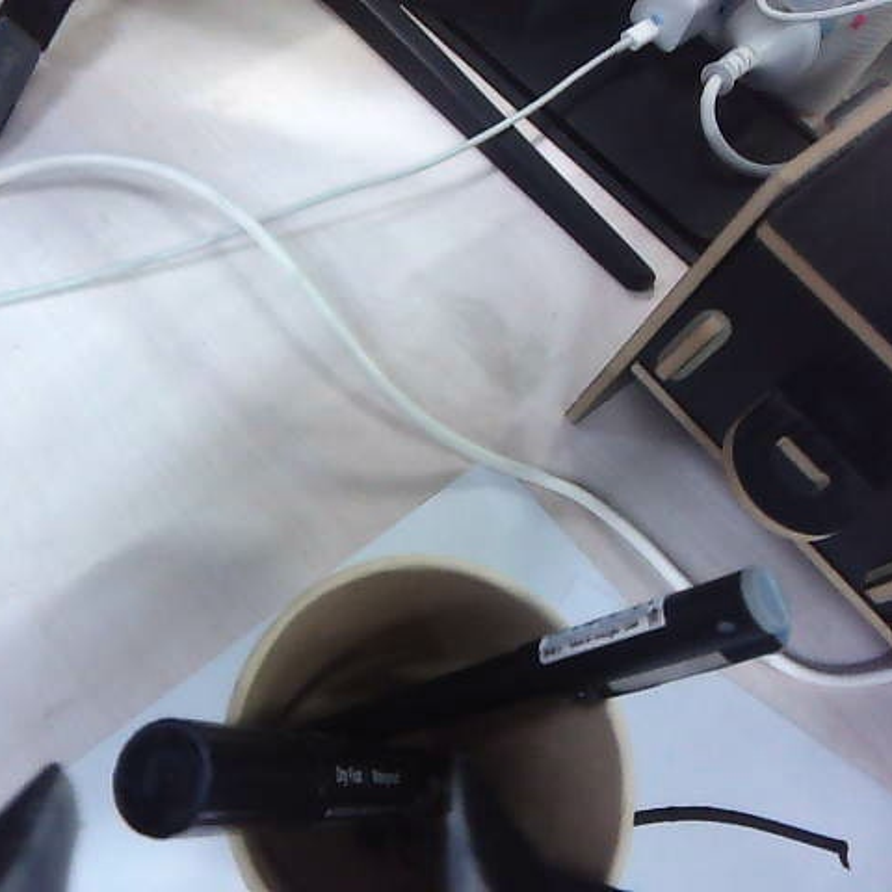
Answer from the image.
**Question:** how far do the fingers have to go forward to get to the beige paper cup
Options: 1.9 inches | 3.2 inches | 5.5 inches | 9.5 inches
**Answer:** 3.2 inches

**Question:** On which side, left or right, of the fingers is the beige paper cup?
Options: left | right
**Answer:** right

